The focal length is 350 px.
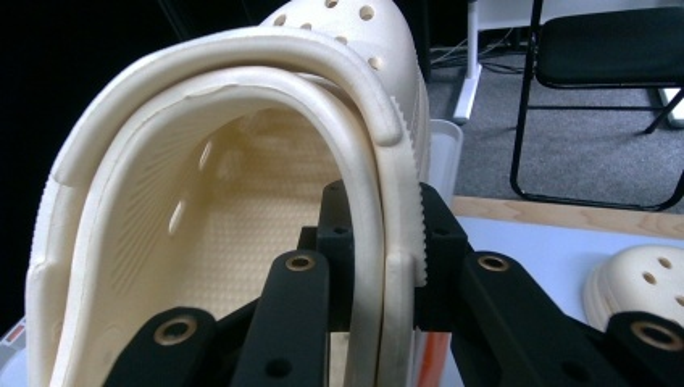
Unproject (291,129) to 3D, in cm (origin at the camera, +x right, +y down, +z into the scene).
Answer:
(-2.4, -3.0, 16.6)

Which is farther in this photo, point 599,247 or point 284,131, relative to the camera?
point 599,247

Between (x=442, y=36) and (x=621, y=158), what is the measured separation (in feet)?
3.241

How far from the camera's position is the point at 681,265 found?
25.3 centimetres

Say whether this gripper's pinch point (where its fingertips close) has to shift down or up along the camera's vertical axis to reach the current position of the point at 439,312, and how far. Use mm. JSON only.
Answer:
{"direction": "down", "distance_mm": 20}

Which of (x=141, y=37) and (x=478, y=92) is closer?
(x=141, y=37)

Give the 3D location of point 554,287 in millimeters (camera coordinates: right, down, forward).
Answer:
(200, 89, 327)

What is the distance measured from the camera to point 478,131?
148.0cm

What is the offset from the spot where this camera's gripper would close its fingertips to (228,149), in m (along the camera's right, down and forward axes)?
(-0.061, -0.027, 0.048)

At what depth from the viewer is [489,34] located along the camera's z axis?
1.822m

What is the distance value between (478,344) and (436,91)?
6.028 feet

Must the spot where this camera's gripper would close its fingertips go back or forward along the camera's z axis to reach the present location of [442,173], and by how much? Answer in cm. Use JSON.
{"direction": "forward", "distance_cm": 12.1}

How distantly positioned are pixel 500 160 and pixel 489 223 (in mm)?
1047

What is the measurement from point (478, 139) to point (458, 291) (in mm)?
1491

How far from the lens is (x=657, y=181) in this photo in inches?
43.41

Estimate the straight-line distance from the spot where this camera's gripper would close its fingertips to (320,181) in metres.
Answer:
0.046

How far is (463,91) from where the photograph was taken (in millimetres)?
1660

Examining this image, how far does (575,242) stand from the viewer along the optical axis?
35.4 cm

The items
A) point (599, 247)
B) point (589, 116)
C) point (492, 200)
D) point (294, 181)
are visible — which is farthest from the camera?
point (589, 116)

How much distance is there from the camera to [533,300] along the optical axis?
0.060 meters

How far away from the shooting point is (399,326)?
2.77 inches

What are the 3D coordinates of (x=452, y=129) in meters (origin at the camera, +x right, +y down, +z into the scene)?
(0.082, -0.046, 0.258)

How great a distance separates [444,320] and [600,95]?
5.802ft

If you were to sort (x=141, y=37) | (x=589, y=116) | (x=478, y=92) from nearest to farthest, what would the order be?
1. (x=141, y=37)
2. (x=589, y=116)
3. (x=478, y=92)

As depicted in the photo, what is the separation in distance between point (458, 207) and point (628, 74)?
29.70 inches

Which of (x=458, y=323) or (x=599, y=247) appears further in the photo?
(x=599, y=247)

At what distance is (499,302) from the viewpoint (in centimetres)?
6.0
